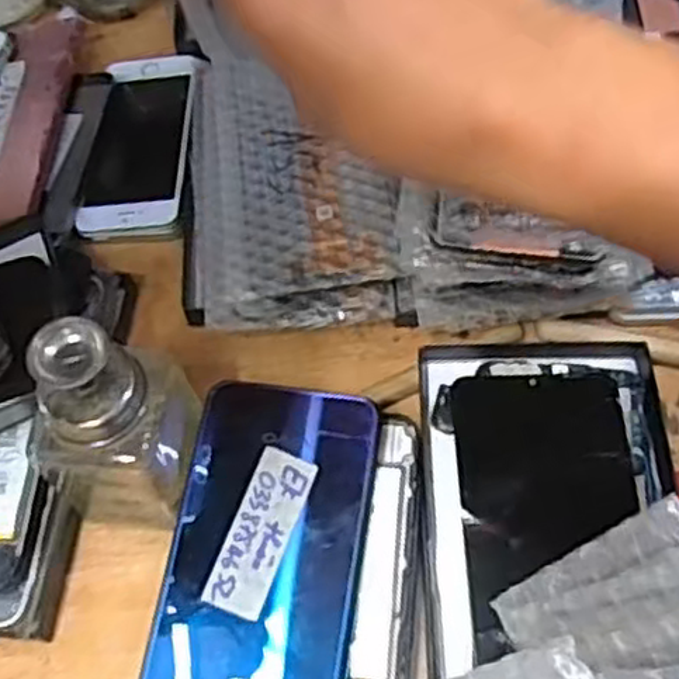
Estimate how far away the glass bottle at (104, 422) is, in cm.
36.6
